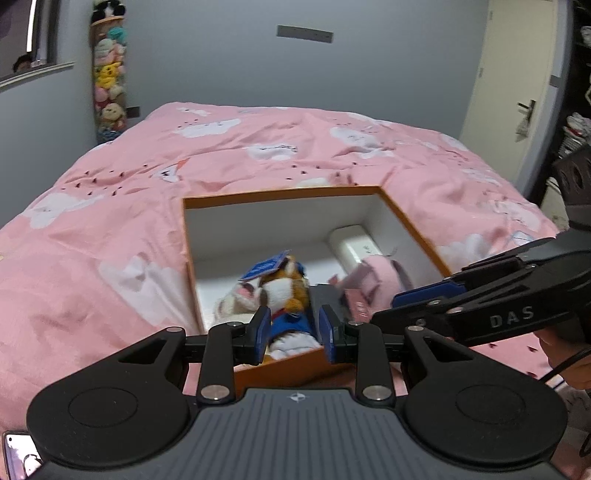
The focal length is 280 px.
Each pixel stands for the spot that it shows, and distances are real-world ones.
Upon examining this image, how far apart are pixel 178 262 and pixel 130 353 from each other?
11.58 inches

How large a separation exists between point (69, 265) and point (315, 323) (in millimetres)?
293

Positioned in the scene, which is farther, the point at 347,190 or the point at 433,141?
the point at 433,141

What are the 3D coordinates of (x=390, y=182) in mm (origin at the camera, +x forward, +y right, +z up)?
(550, 199, 136)

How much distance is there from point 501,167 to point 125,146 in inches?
101.47

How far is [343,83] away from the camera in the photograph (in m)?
1.930

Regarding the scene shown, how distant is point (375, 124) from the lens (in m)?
1.270

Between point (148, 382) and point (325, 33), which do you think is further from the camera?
point (325, 33)

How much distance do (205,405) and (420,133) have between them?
1601 mm

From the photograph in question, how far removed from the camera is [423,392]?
0.186 feet

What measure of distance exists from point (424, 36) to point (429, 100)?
25.07 inches

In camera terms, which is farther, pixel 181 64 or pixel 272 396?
pixel 181 64

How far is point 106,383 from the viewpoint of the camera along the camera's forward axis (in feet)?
0.173

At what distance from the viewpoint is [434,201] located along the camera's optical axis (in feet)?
1.516

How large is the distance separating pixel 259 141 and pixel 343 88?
63.30 inches

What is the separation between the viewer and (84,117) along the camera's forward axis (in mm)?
1422

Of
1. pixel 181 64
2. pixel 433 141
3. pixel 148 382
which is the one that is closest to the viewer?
pixel 148 382

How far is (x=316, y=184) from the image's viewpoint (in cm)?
52.6

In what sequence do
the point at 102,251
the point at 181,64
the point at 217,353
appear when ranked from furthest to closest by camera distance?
the point at 181,64 > the point at 102,251 > the point at 217,353

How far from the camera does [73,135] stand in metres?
1.333

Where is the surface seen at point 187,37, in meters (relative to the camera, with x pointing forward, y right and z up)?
(1.496, -0.815, 1.570)

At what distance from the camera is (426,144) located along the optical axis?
119.9 centimetres

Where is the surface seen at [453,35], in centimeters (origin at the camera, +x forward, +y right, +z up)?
(162.5, 141.4, 191.6)
